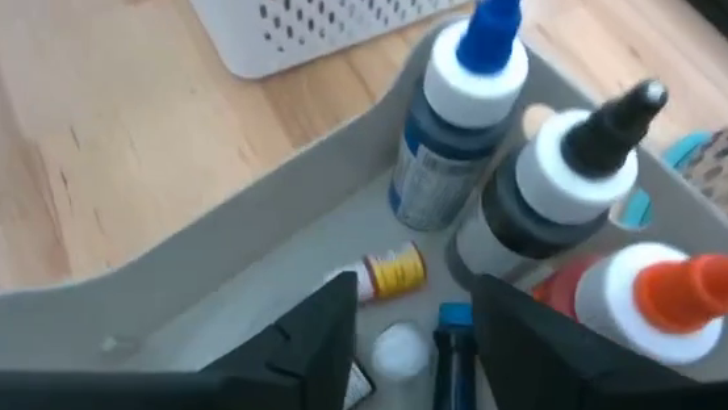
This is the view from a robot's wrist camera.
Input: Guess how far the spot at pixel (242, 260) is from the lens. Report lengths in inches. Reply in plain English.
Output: About 7.1in from the camera.
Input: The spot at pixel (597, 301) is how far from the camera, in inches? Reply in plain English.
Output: It's roughly 3.9in from the lens.
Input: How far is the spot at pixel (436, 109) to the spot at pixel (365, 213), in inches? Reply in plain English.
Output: It comes to 3.3in.
